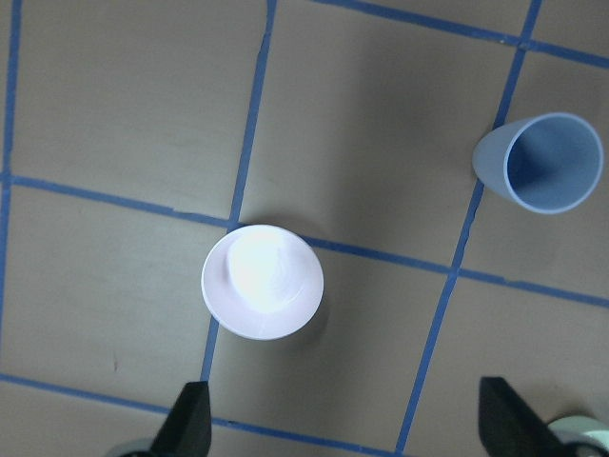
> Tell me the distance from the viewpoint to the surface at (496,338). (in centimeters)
~48.4 centimeters
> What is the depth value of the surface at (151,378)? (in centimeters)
~50.1 centimeters
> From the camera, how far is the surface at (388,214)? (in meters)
~0.457 meters
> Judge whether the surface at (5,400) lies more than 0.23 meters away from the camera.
yes
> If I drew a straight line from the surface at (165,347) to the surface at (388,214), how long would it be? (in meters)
~0.287 meters
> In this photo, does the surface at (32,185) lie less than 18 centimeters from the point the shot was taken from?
no
